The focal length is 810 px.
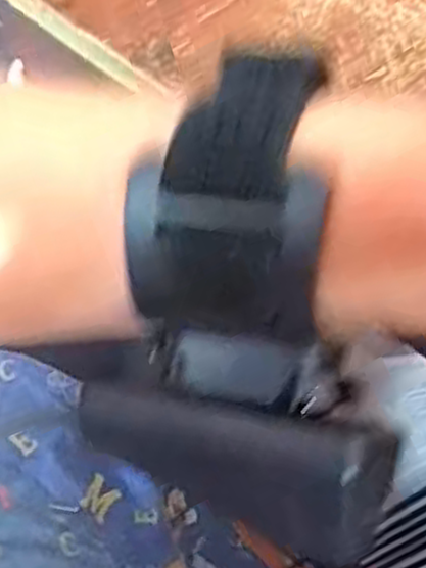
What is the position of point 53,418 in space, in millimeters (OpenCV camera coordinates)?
(-77, 65, 384)

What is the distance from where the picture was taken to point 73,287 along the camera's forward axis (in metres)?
0.16

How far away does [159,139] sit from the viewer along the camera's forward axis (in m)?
0.15

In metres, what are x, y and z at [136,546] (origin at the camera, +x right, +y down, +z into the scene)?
(-0.039, 0.132, 0.396)

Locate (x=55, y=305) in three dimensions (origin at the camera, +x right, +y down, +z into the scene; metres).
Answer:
(-0.032, 0.005, 0.165)

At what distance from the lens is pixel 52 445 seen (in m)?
0.38

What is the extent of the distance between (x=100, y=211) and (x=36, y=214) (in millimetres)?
13

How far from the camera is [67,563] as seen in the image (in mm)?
371

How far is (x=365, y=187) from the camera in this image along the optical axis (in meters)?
0.14

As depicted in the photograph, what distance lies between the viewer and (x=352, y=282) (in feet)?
0.47

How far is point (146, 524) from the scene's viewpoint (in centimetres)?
39.9

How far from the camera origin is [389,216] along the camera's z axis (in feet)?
0.45

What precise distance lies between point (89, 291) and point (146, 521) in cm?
26.7

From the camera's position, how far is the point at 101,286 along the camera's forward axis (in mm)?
158
